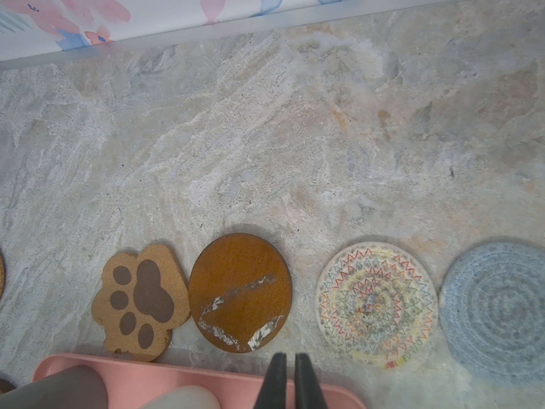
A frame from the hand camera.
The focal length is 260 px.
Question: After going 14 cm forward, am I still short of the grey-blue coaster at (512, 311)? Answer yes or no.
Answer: no

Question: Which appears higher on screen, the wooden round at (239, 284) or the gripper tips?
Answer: In the image, the wooden round at (239, 284) appears higher than the gripper tips.

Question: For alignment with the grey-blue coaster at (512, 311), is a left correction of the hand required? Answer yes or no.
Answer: no

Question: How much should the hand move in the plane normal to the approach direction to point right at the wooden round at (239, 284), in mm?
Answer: It's 57 mm left and 82 mm down.

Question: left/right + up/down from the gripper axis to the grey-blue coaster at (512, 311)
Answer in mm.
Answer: Shift 185 mm right and 72 mm down.

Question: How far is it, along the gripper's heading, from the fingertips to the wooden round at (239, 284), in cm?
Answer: I'd say 14.5 cm.

